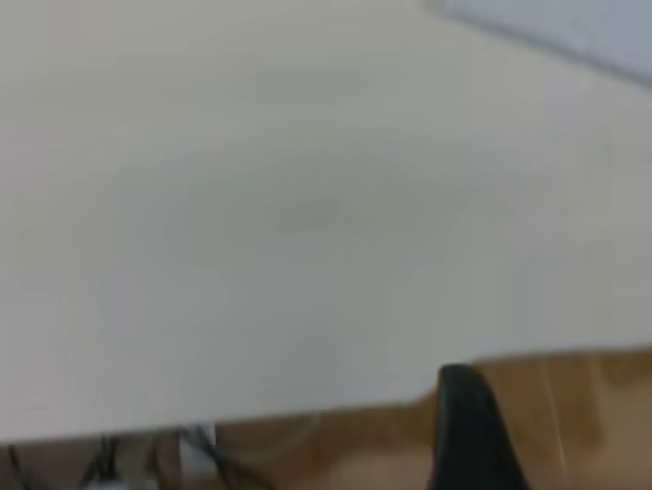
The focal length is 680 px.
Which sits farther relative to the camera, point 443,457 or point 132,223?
point 132,223

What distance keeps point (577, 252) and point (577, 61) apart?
14.7 centimetres

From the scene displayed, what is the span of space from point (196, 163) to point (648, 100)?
33.9cm

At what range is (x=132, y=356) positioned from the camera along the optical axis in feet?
1.46

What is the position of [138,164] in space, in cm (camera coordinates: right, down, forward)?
(-13.3, -5.7, 48.8)

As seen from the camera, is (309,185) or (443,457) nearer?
(443,457)

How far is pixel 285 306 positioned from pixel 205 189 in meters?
0.10

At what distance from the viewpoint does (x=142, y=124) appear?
497 millimetres

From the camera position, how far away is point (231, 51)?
0.52 meters

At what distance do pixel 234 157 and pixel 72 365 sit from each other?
0.18 meters

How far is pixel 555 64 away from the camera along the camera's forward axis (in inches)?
20.57

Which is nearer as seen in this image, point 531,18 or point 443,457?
point 443,457

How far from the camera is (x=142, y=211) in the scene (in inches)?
18.77

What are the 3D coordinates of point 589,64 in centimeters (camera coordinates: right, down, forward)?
(19.6, -13.4, 50.9)

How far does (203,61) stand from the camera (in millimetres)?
513

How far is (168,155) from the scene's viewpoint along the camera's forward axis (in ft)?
1.61

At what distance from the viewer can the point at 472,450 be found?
3.68 inches

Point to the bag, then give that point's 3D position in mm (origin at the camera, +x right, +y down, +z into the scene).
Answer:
[594, 17], at (193, -163, 491)
